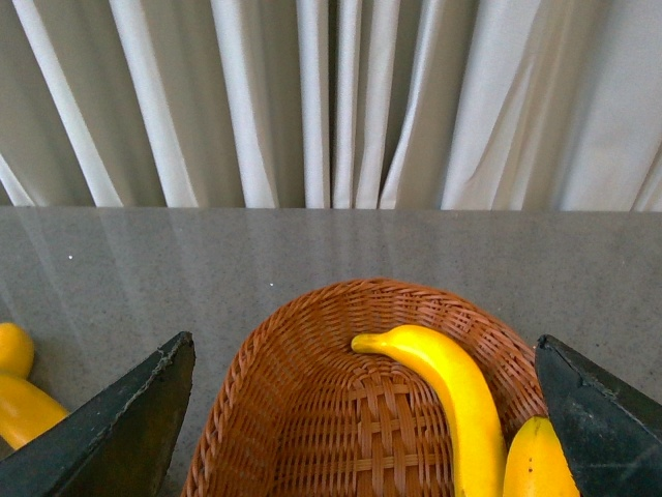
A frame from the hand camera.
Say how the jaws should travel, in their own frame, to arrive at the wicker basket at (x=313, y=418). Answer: Left 2.2 cm; down 21.6 cm; forward 14.7 cm.
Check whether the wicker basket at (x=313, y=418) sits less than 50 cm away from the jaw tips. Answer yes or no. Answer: Yes.
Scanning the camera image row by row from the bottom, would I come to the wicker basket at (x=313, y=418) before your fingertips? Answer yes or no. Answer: Yes.
